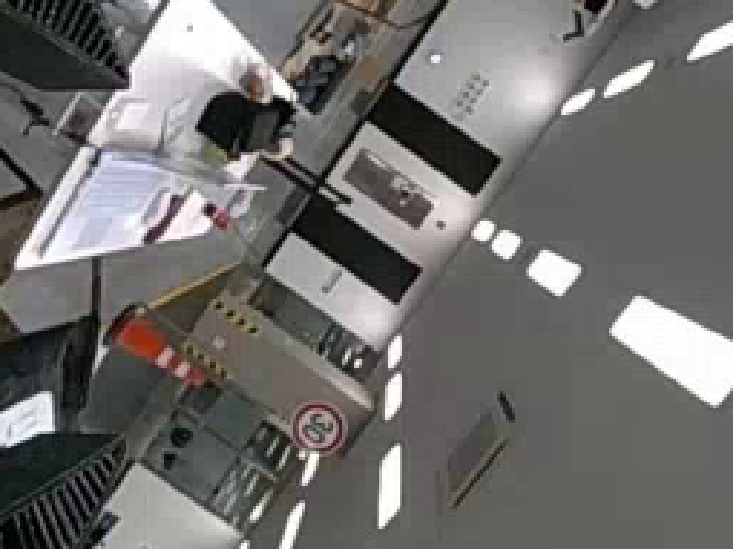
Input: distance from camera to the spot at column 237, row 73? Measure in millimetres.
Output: 1509mm.
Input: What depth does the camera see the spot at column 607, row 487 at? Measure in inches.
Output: 110.1in.
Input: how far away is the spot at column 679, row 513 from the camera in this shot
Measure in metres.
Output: 2.317m.
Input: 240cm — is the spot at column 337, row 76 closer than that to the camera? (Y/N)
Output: N.
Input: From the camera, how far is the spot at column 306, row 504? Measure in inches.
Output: 318.0in.
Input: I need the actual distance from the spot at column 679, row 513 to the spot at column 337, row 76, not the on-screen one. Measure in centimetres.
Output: 424.3cm.
